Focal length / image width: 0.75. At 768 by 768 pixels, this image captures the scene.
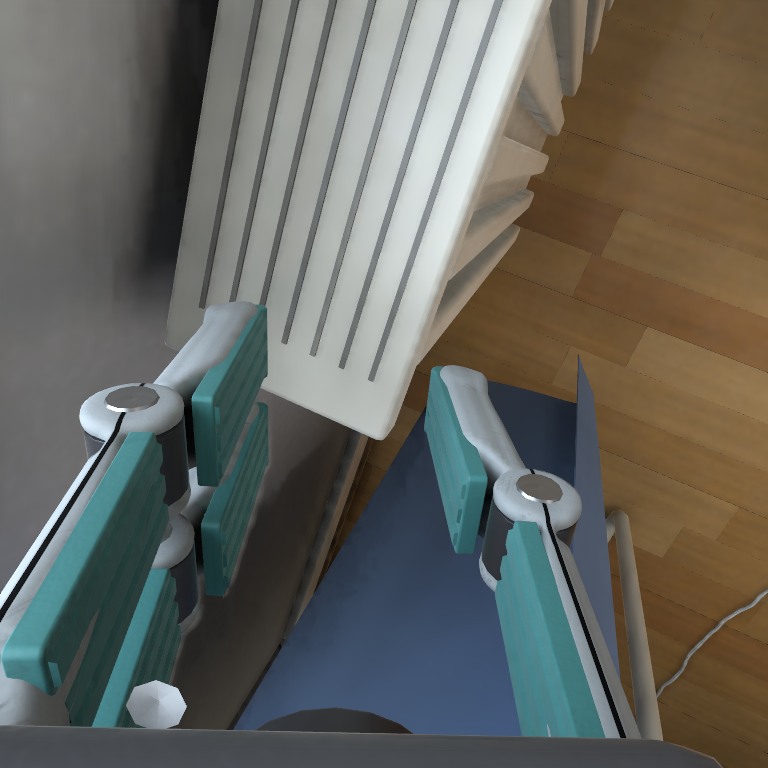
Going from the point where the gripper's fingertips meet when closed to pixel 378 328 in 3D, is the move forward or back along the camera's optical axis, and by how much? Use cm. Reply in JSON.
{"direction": "forward", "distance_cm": 7.0}

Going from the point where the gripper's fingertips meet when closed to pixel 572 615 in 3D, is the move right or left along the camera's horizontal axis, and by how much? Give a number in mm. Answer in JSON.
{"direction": "right", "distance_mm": 33}

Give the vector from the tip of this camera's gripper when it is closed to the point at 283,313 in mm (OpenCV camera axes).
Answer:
(-28, -36, 78)

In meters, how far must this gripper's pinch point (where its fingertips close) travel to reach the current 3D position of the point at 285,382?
0.093

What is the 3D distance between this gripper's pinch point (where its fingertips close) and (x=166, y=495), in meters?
0.048

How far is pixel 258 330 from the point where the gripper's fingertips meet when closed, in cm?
2.9

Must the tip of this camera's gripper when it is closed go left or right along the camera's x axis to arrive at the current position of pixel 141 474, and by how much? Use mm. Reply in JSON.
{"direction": "left", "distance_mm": 24}

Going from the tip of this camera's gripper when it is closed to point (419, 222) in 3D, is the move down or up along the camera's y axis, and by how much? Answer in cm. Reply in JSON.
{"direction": "up", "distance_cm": 6.1}

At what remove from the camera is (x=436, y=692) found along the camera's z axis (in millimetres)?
319

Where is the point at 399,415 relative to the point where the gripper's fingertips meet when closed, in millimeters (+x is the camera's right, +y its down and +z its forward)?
(35, 43, 855)

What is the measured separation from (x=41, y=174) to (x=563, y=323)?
765 mm

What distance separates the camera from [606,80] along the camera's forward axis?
29.17 inches

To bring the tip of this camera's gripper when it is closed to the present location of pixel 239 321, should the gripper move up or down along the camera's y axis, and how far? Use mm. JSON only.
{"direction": "up", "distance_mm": 23}

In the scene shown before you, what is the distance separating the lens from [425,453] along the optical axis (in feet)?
1.849

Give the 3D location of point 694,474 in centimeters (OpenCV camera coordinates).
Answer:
(46.5, 13.5, 87.5)

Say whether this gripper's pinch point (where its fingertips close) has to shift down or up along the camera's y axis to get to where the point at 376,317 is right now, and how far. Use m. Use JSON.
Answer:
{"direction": "up", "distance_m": 0.033}

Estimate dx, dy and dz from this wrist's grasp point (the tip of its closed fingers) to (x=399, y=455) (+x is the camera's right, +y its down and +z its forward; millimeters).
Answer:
(24, 61, 448)

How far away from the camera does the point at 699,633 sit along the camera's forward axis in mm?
960

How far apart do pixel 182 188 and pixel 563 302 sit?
682mm

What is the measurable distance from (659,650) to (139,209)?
1078 millimetres
